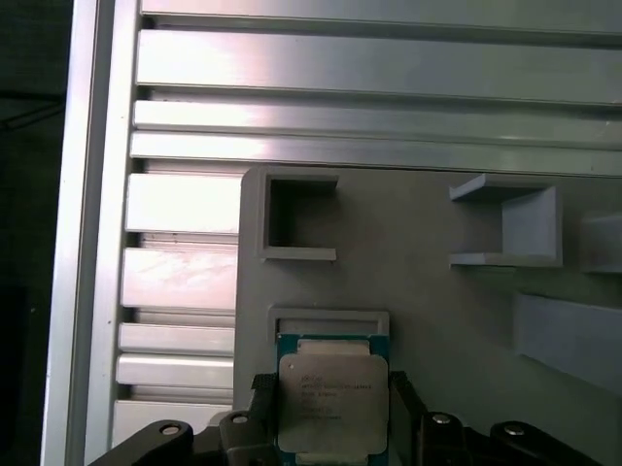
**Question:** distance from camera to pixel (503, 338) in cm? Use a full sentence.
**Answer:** The camera sees pixel (503, 338) at a depth of 19.4 centimetres.

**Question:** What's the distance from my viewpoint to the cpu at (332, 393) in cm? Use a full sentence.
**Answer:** The range from the camera to the cpu at (332, 393) is 14.8 centimetres.

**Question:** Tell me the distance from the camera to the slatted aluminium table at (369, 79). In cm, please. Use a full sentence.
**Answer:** In camera coordinates, the slatted aluminium table at (369, 79) has a depth of 20.8 centimetres.

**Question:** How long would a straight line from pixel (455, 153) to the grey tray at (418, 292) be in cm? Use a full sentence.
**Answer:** Pixel (455, 153) and the grey tray at (418, 292) are 7.7 centimetres apart.

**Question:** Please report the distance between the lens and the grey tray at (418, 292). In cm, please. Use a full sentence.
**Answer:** The photo places the grey tray at (418, 292) at a depth of 19.5 centimetres.

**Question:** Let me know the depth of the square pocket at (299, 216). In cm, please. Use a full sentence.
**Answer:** The square pocket at (299, 216) lies at roughly 19.7 centimetres from the camera.

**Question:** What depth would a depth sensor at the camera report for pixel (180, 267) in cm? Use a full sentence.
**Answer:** Looking through the camera, pixel (180, 267) is about 20.4 centimetres away.

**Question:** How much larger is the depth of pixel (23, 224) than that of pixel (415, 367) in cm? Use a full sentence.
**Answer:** Behind pixel (415, 367), at a greater camera distance, sits pixel (23, 224), by 86.3 centimetres.

